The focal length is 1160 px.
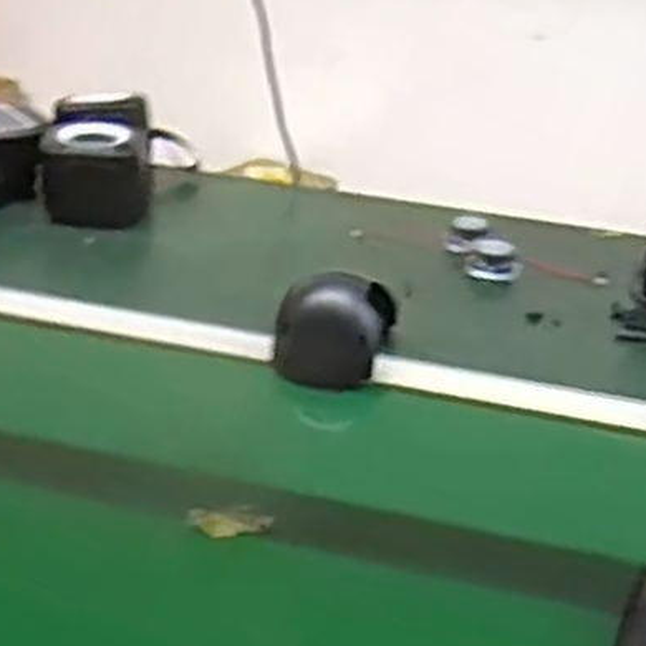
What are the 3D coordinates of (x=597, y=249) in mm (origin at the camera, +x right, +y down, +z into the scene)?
(296, -79, 1244)

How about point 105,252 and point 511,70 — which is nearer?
point 105,252

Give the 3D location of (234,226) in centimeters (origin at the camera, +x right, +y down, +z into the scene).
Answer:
(-10.3, -11.3, 135.1)

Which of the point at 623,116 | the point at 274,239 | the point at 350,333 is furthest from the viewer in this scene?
the point at 623,116

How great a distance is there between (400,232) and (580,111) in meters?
1.410

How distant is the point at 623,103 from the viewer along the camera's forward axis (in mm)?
2508

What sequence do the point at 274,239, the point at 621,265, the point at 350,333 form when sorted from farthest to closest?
1. the point at 274,239
2. the point at 621,265
3. the point at 350,333

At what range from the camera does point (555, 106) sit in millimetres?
2555

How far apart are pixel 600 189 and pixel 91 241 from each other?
162.2 centimetres

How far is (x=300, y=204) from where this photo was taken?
4.542ft

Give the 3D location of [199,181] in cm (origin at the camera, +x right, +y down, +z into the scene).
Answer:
(-15.0, -17.2, 140.9)

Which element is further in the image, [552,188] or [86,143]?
[552,188]

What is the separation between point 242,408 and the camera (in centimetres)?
98.1

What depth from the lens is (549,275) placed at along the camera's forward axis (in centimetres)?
119.0

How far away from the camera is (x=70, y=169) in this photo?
4.081ft

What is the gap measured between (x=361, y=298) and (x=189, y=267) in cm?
37.4

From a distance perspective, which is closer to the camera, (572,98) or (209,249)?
(209,249)

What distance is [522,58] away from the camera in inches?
100.62

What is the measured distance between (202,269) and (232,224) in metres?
0.086

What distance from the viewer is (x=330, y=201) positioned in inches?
54.04

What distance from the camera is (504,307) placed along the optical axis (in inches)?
44.05

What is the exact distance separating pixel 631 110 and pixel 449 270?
148.0cm

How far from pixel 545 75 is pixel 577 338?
1.603m
